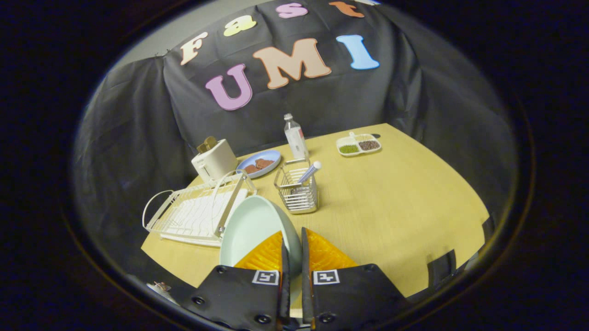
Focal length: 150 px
Give me the range from the camera to the spot at pixel 386,121. about 67.7 cm
What's the depth to the spot at pixel 326,263? about 8.2 cm
So how far is the spot at pixel 359,234 from the spot at pixel 326,268? about 20.0 cm
The spot at pixel 321,257 vs the spot at pixel 359,234, which is nearer the lens? the spot at pixel 321,257
Is the camera more than 140 cm away from the spot at pixel 347,124? (Y/N) N
Camera-to-spot at pixel 377,269 range? about 6.1 cm
